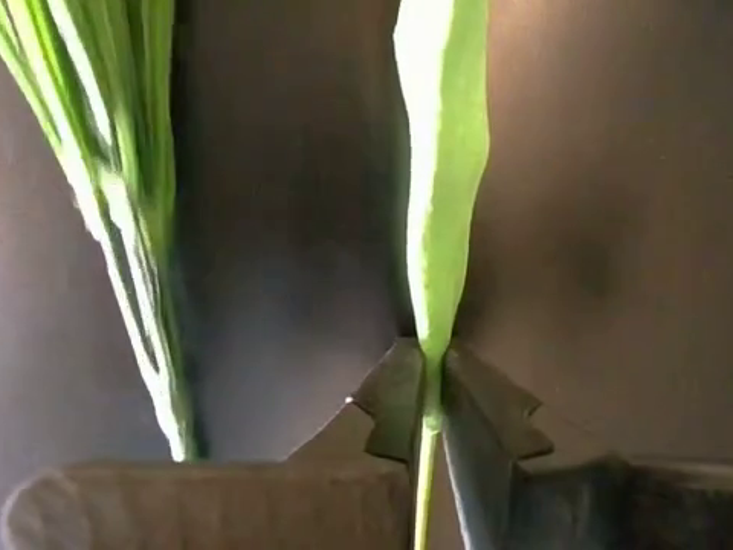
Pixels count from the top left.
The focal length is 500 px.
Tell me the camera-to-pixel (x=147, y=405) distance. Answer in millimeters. 114
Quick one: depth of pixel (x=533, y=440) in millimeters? 62
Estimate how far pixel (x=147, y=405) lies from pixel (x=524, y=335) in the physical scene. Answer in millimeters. 86
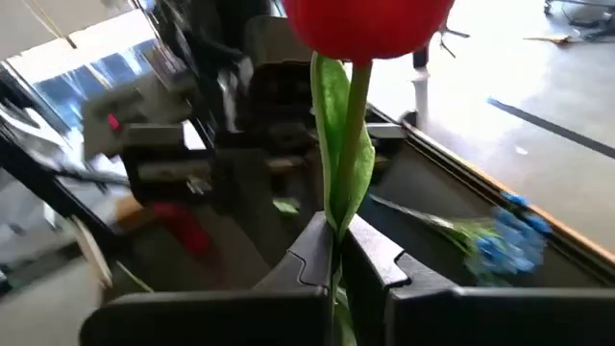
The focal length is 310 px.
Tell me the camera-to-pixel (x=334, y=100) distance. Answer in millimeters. 93
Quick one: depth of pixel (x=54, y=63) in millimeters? 2569
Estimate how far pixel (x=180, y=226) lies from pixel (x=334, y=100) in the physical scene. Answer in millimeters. 602
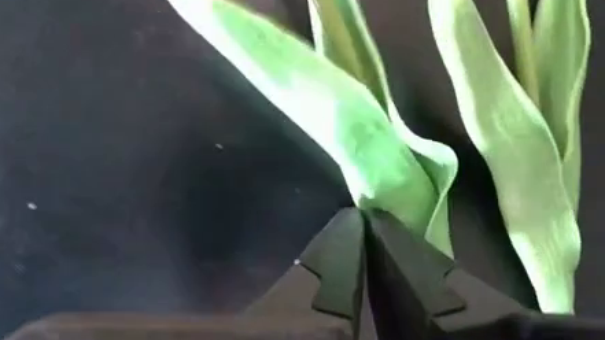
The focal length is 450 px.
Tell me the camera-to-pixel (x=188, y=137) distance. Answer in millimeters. 101
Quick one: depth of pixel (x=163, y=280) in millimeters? 105
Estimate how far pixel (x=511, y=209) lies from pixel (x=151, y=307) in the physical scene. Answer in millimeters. 90
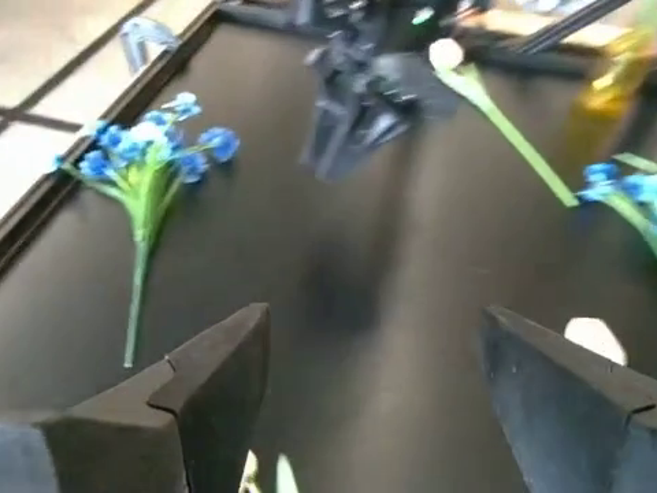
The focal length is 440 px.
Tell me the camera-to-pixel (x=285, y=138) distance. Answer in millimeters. 557
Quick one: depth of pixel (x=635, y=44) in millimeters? 545
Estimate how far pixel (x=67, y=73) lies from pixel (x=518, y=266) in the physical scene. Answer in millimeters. 2437
